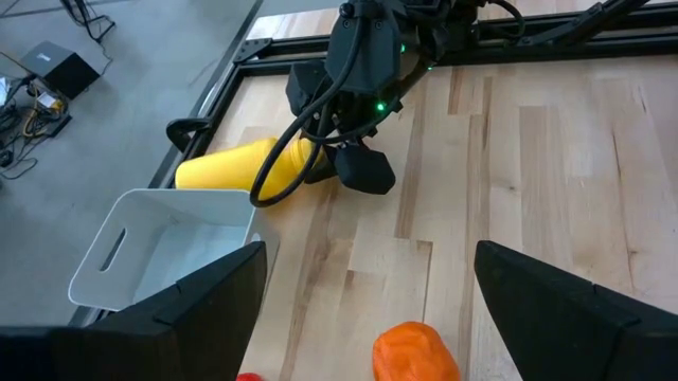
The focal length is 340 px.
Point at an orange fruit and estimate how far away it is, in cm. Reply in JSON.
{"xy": [415, 352], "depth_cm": 26.3}
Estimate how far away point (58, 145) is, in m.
2.308
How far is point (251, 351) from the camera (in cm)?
35.7
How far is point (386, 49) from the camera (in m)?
0.259
